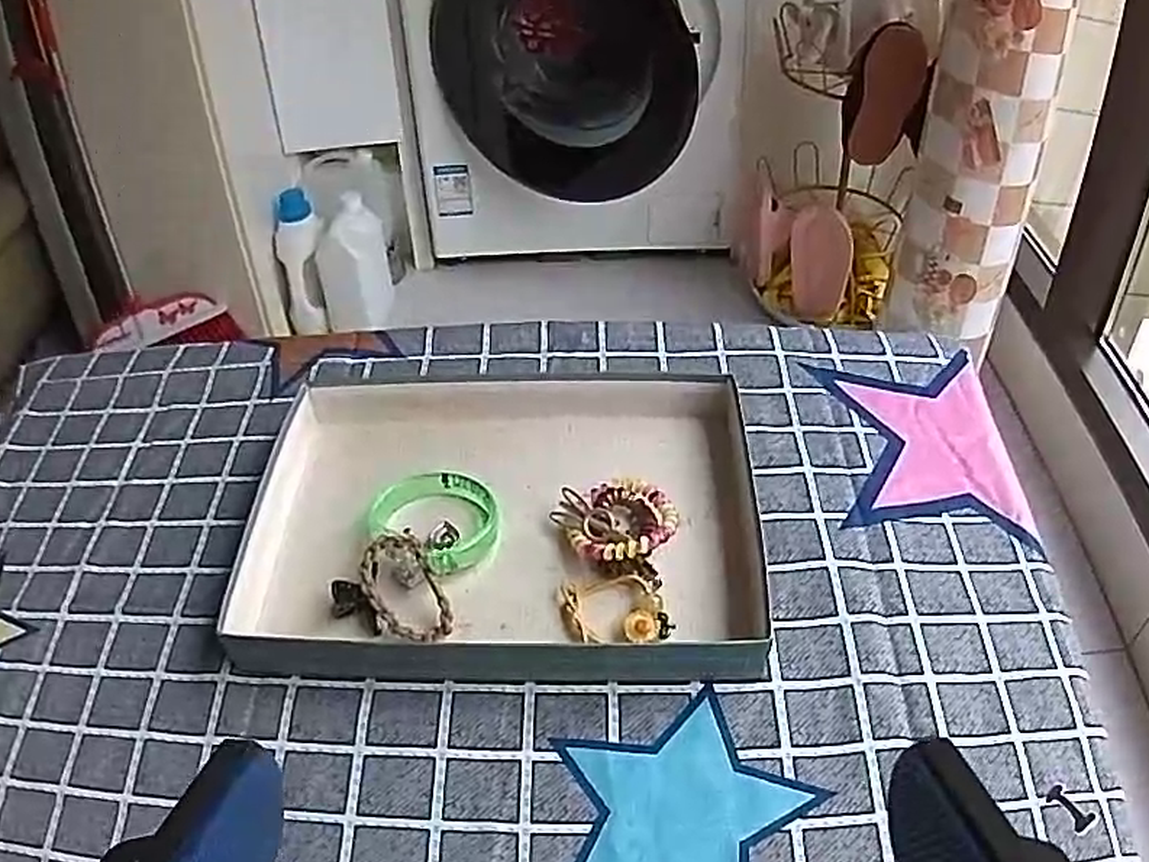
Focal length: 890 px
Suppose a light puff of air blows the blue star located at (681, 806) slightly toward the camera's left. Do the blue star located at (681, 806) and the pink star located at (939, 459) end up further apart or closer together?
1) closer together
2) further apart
2)

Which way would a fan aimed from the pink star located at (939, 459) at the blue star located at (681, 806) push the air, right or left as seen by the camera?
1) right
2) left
2)

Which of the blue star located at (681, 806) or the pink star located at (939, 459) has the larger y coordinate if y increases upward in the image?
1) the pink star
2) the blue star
1)

